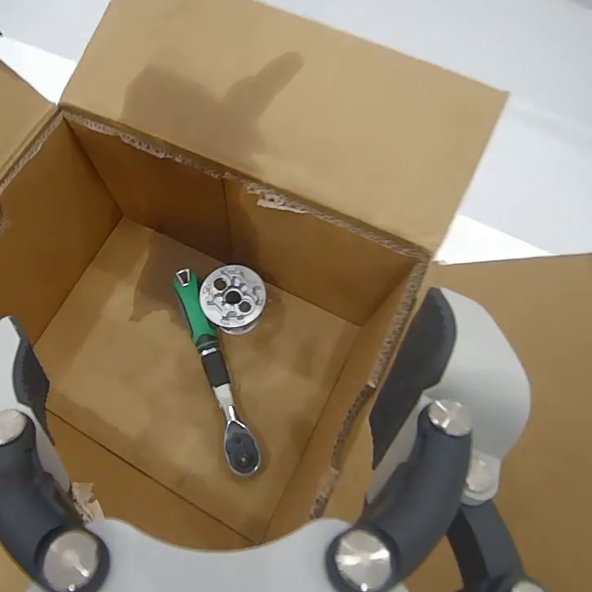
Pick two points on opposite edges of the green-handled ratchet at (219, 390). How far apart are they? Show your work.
True size: about 19.6 cm
Opposite edges: (177, 271), (250, 475)
Size in pixels = sqrt((250 - 177)^2 + (475 - 271)^2) = 217 px
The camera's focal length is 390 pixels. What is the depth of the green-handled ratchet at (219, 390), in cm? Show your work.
Depth = focal length * true size / size in pixels = 390 * 19.6 / 217 = 35.2 cm
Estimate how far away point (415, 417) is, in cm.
7.6
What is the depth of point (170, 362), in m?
0.39
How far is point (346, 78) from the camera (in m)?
0.26
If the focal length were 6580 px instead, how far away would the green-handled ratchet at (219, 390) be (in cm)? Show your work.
Depth = focal length * true size / size in pixels = 6580 * 19.6 / 217 = 594.3 cm
